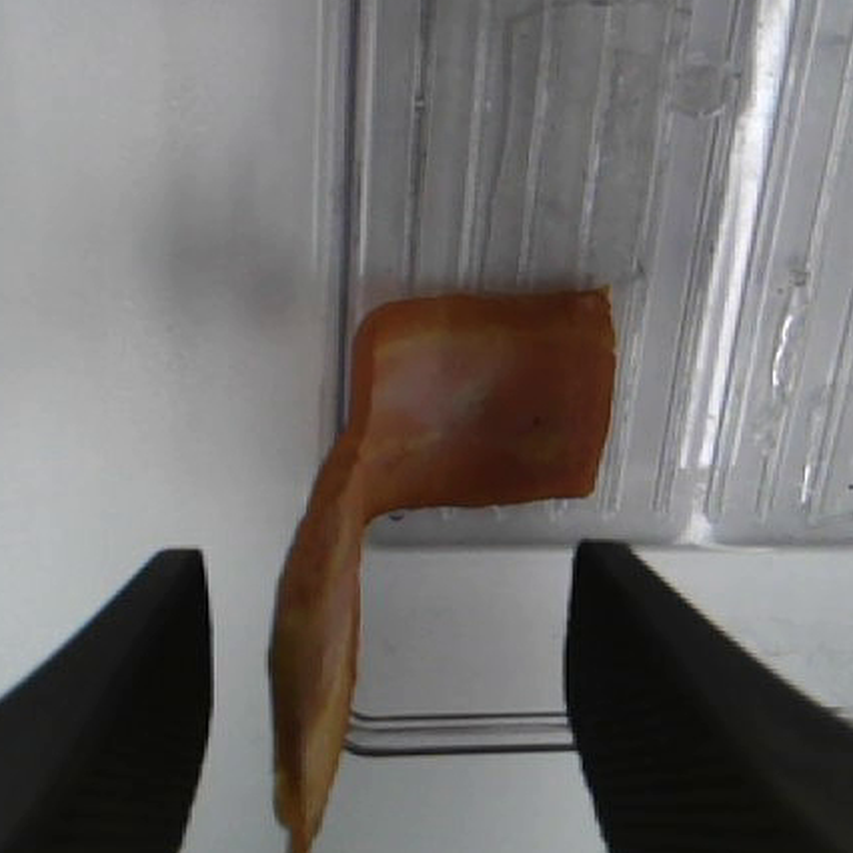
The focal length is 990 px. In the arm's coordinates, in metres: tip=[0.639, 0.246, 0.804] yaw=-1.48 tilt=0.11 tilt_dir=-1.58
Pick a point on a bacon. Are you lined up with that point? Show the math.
Bacon: at (479, 403)
Spot straight below the gripper: (338, 391)
Offset right in the picture ~ 0.027 m
Offset up in the picture ~ -0.002 m
Picture right, in the arm's axes = (cos(yaw), sin(yaw)) = (cos(-1.48), sin(-1.48)) = (0.091, -0.996)
Picture up, in the arm's axes = (-sin(yaw), cos(yaw)) = (0.996, 0.091)
Move = offset right * picture right + offset up * picture up = 0.027 * (0.091, -0.996) + (-0.002) * (0.996, 0.091) = (0.000, -0.027) m
Goal = tip + move = (0.639, 0.246) + (0.000, -0.027) = (0.639, 0.219) m
Length of the move = sqrt(0.000**2 + (-0.027)**2) = 0.027 m
Lined up (within 0.02 m)? 0.027 >= 0.02, so no
